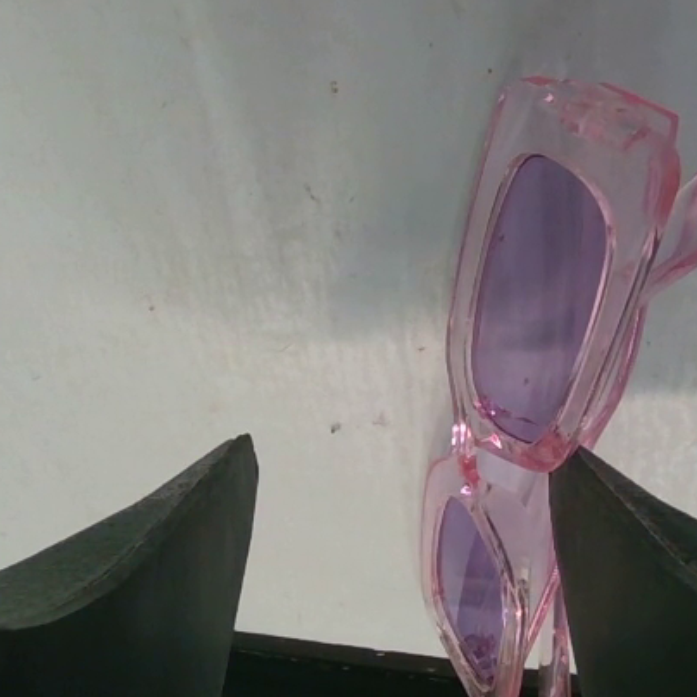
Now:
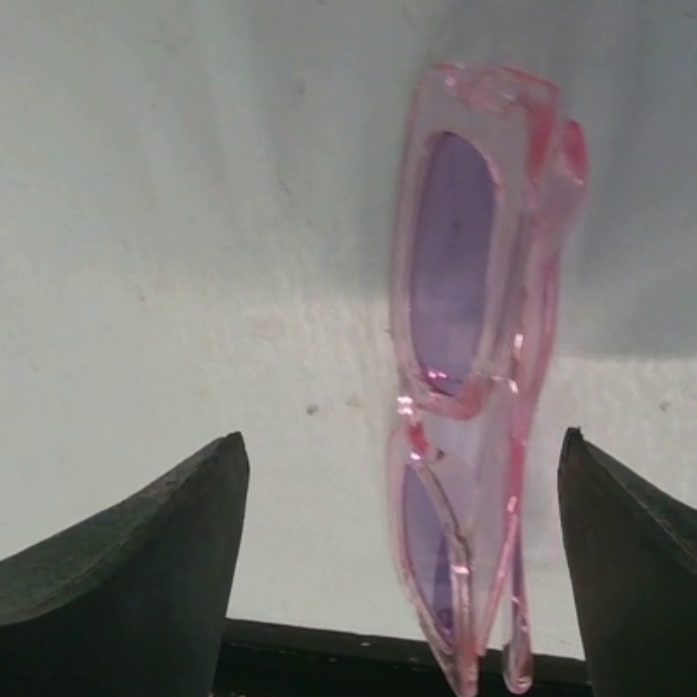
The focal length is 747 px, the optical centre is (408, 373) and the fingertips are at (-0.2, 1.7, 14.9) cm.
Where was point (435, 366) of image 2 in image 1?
[495, 399]
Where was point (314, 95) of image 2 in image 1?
[349, 95]
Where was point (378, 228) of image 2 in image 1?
[429, 246]
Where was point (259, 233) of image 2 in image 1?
[281, 242]
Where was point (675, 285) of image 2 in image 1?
out of view
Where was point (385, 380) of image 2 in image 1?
[417, 400]
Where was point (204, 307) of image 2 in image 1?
[219, 319]
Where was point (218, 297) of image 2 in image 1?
[235, 308]
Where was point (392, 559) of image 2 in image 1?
[419, 582]
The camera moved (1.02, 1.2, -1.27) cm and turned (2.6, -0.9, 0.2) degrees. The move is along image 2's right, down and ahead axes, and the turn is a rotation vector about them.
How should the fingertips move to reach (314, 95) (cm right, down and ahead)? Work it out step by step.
Match in image 1: (349, 95)
Lens distortion: small
Without the rotation = (349, 95) rotated by (-2.6, 0.9, -0.2) degrees = (361, 133)
Parallax in x = 361 - 314 = 47 px
Pixels from centre = 361 - 408 = -47 px
Depth = (focal length * move right - pixels from centre * move ahead) / parallax = (747 * 1.02 - (-47) * (-1.27)) / 47 = (761.94 - 59.69) / 47 = 702.25 / 47 = 14.9 cm
Right of the camera = (x - centre x) * depth / focal length = (314 - 408) * 14.9 / 747 = -1.9 cm
Down from the camera = (y - centre y) * depth / focal length = (95 - 373) * 14.9 / 747 = -5.5 cm
Offset = (right, down, depth) - fingertips = (-1.9, -5.5, 14.9) - (-0.2, 1.7, 14.9) = (-1.7, -7.2, 0.0) cm
If I closed now, would that point be between the fingertips? no
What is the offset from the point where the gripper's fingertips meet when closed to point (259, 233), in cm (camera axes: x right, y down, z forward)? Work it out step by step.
Match in image 1: (281, 242)
Lens distortion: small
Without the rotation = (281, 242) rotated by (-2.6, 0.9, -0.2) degrees = (293, 277)
Parallax in y = 277 - 233 = 44 px
Pixels from centre = 277 - 373 = -96 px
Depth = (focal length * move down - pixels from centre * move ahead) / parallax = (747 * 1.2 - (-96) * (-1.27)) / 44 = (896.4 - 121.92) / 44 = 774.48 / 44 = 17.6 cm
Right of the camera = (x - centre x) * depth / focal length = (259 - 408) * 17.6 / 747 = -3.5 cm
Down from the camera = (y - centre y) * depth / focal length = (233 - 373) * 17.6 / 747 = -3.3 cm
Offset = (right, down, depth) - fingertips = (-3.5, -3.3, 17.6) - (-0.2, 1.7, 14.9) = (-3.3, -5.0, 2.7) cm
If I closed now, would that point be between the fingertips? no
